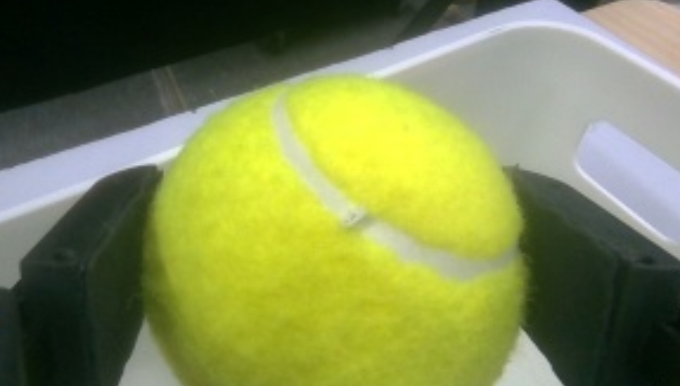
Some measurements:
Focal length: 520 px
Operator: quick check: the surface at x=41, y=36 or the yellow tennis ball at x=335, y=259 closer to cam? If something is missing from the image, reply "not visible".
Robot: The yellow tennis ball at x=335, y=259
